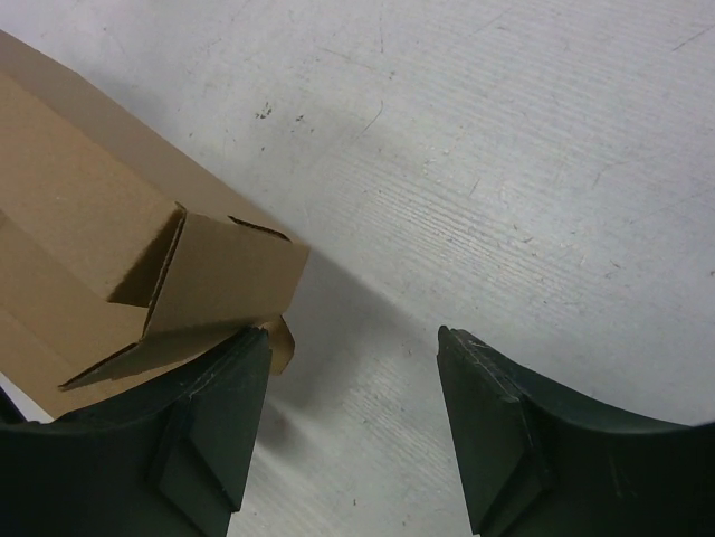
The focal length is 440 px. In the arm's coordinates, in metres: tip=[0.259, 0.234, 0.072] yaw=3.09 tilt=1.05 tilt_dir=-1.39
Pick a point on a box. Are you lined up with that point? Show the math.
Box: pixel (137, 262)
Where the gripper would land if it went straight down: (401, 324)
Gap right in the picture ≈ -0.028 m
Gap up in the picture ≈ 0.014 m
Picture right, in the arm's axes = (cos(yaw), sin(yaw)) = (cos(3.09), sin(3.09)) = (-0.999, 0.052)
Picture up, in the arm's axes = (-sin(yaw), cos(yaw)) = (-0.052, -0.999)
Move = gap right × picture right + gap up × picture up = -0.028 × (-0.999, 0.052) + 0.014 × (-0.052, -0.999) = (0.027, -0.015) m
Goal = tip + move = (0.259, 0.234) + (0.027, -0.015) = (0.286, 0.219) m
Distance to move = √(0.027² + (-0.015)²) = 0.031 m
Lined up (within 0.02 m)? 0.031 ≥ 0.02, so no
